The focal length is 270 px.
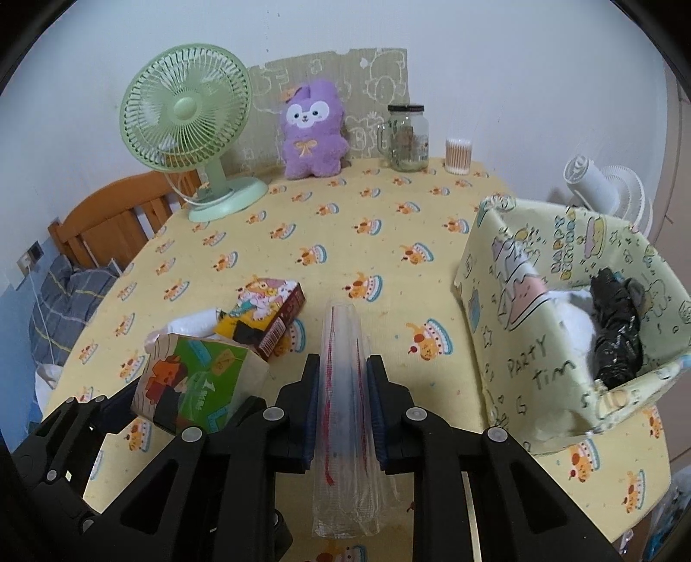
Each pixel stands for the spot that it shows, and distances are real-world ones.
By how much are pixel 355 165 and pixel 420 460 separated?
1.904 ft

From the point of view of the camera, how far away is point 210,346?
4.85 inches

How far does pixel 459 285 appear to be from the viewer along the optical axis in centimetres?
21.2

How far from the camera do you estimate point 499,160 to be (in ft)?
1.75

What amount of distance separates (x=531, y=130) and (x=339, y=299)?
0.68 meters

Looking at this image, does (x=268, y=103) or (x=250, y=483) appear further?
(x=268, y=103)

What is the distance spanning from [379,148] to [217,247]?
0.44 meters

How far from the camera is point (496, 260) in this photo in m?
0.14

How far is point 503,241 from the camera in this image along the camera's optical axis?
0.422ft

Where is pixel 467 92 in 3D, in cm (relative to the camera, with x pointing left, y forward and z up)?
(-28.6, 42.8, 47.0)

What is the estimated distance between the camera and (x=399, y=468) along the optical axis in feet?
0.21

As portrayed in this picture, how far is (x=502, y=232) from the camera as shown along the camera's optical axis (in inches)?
5.11

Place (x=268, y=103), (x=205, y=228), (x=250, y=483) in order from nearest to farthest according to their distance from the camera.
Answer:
(x=250, y=483) → (x=205, y=228) → (x=268, y=103)

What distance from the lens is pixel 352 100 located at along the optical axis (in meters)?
0.48

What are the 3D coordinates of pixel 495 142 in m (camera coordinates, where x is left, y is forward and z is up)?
(-0.378, 0.502, 0.385)

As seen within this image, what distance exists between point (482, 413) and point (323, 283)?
18.7 centimetres

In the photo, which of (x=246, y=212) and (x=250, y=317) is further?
(x=246, y=212)
